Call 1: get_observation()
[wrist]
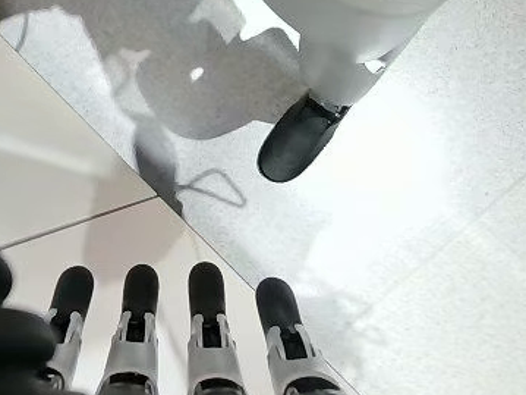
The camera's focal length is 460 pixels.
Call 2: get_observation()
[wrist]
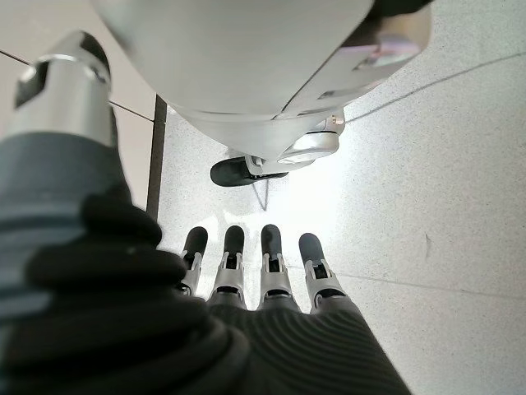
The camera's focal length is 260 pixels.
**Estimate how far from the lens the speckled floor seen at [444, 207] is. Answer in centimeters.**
56.5

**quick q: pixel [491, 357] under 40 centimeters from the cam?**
No.

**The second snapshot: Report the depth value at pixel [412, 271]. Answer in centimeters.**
57.2

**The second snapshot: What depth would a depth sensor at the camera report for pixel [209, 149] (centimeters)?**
61.5

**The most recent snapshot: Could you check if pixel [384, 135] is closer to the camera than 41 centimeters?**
No.

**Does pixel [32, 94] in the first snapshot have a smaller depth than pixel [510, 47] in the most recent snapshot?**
Yes.

